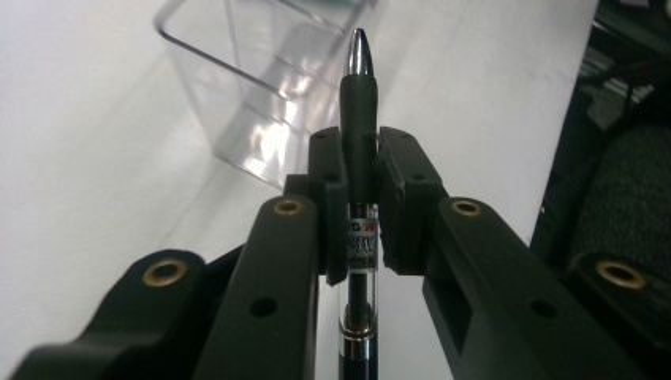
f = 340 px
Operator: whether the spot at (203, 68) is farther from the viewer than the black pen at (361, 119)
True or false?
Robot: True
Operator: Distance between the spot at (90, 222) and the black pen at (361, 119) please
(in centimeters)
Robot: 17.6 cm
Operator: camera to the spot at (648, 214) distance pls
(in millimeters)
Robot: 216 mm
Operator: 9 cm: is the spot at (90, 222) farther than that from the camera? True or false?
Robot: True
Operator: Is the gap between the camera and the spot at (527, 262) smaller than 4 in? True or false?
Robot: True
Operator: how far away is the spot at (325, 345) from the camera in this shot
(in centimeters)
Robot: 18.8 cm
